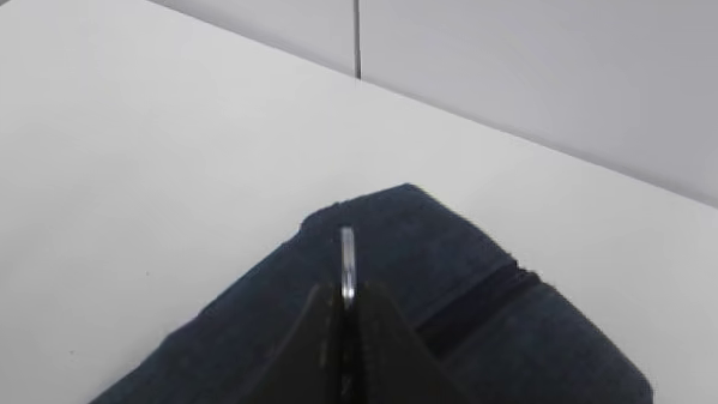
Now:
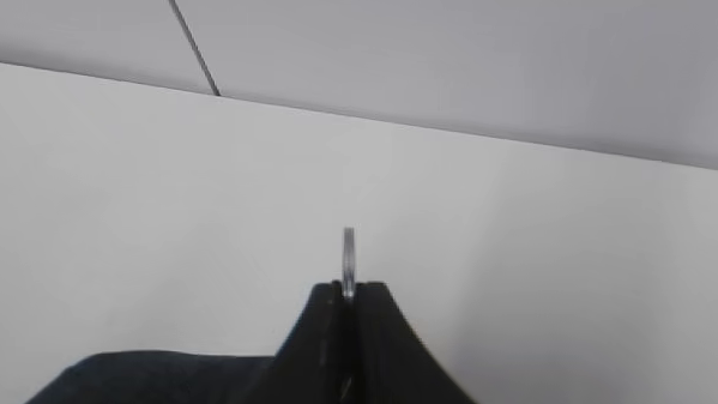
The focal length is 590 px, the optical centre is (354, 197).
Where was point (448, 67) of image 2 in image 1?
[567, 97]
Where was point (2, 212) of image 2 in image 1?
[173, 129]
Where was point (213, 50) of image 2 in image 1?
[372, 41]
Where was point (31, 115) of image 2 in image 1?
[198, 58]
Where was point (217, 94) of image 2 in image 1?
[359, 77]
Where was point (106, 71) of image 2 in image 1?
[266, 37]
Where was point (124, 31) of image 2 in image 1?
[299, 9]
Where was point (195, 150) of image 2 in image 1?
[336, 117]
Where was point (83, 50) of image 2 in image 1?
[254, 16]
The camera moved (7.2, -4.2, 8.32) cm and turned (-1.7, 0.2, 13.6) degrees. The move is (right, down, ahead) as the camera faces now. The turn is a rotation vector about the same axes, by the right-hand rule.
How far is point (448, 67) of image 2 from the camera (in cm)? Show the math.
Same point in image 1: (567, 97)
Lens distortion: small
With the camera's turn undone = (567, 97) rotated by (1.7, -0.2, -13.6) degrees = (534, 32)
Shift in x = 534 - 448 = 86 px
Pixels from centre = 534 - 354 = 180 px
Depth = (focal length * move right - pixels from centre * move ahead) / shift = (590 * 7.2 - 180 * 8.32) / 86 = (4248 - 1497.6) / 86 = 2750.4 / 86 = 32.0 cm
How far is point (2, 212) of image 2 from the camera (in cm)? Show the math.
Same point in image 1: (173, 129)
Lens distortion: small
With the camera's turn undone = (173, 129) rotated by (1.7, -0.2, -13.6) degrees = (157, 156)
Shift in x = 157 - 2 = 155 px
Pixels from centre = 157 - 354 = -197 px
Depth = (focal length * move right - pixels from centre * move ahead) / shift = (590 * 7.2 - (-197) * 8.32) / 155 = (4248 - (-1639.04)) / 155 = 5887.04 / 155 = 38.0 cm
